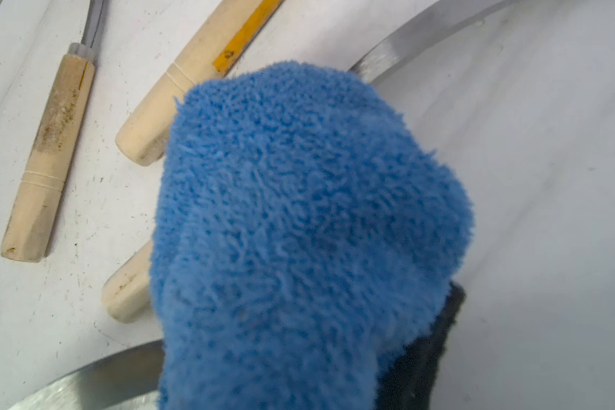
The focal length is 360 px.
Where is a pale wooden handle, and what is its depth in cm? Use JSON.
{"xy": [205, 61], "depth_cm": 17.9}
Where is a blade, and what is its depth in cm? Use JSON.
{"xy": [402, 45], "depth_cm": 14.7}
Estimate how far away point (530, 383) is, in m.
0.109
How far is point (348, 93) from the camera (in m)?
0.085
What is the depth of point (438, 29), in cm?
14.2
